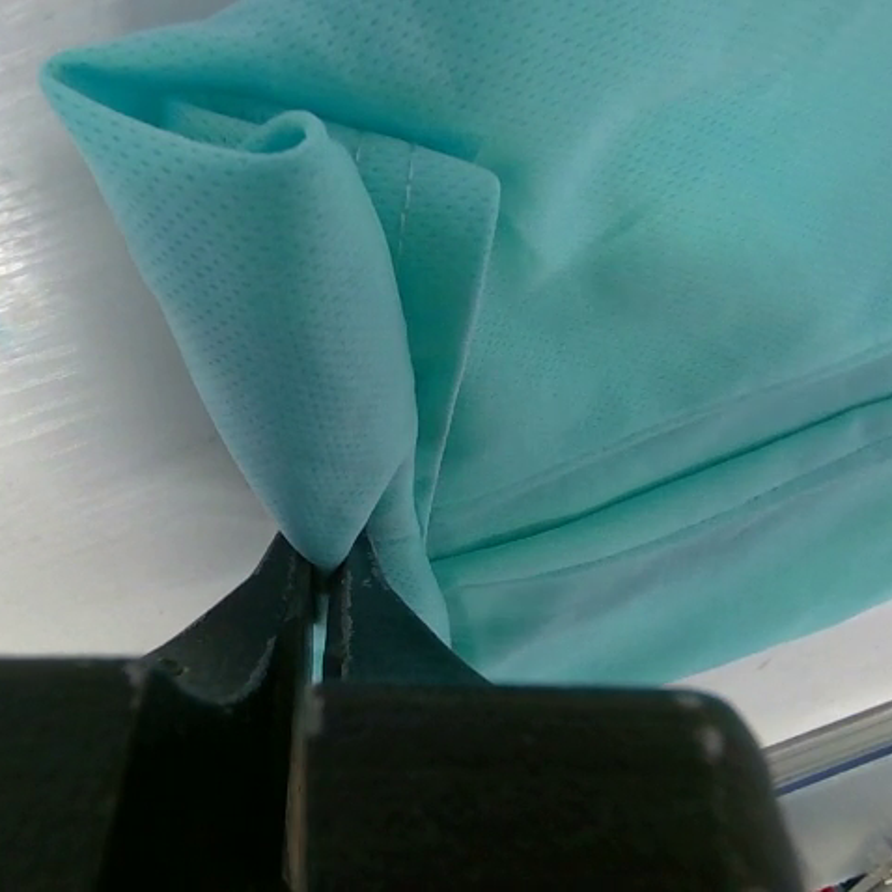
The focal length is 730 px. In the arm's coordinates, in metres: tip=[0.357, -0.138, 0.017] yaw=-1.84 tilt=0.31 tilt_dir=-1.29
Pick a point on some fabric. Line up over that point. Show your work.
Fabric: pixel (560, 295)
Where the gripper would land: (326, 518)
Error right in the picture ≈ 0.042 m
Error up in the picture ≈ 0.048 m
Picture right, in the arm's axes = (cos(yaw), sin(yaw)) = (cos(-1.84), sin(-1.84)) = (-0.266, -0.964)
Picture up, in the arm's axes = (-sin(yaw), cos(yaw)) = (0.964, -0.266)
Move = error right × picture right + error up × picture up = 0.042 × (-0.266, -0.964) + 0.048 × (0.964, -0.266) = (0.035, -0.053) m
New position = tip + move = (0.357, -0.138) + (0.035, -0.053) = (0.392, -0.191) m
Distance to move = √(0.035² + (-0.053)²) = 0.064 m
Lined up before moving (within 0.02 m)? 0.064 ≥ 0.02, so no
